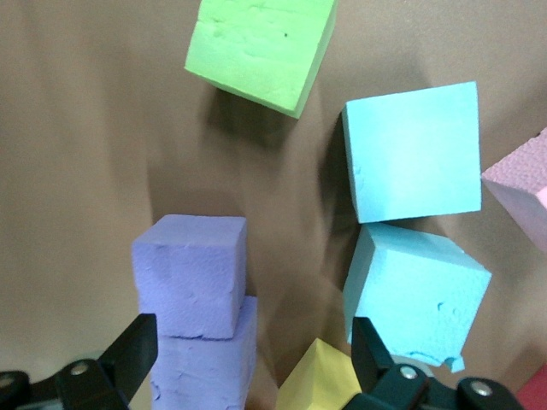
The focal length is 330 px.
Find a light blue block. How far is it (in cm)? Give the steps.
Location: (413, 141)
Endpoints: (348, 161), (479, 145)
Span in the image = √((479 - 348)² + (161 - 145)²) = 132 px
Real span ≈ 6.1 cm
Distance = focal length · real span / span in the image = 330 · 6.1 / 132 = 15.2 cm
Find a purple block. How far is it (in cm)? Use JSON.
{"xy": [189, 258], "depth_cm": 18.4}
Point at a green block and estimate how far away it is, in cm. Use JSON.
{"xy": [257, 49], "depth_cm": 15.8}
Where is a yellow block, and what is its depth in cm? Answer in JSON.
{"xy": [321, 383], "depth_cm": 21.0}
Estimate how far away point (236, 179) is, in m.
0.23
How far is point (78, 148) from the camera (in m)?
0.24
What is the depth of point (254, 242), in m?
0.24
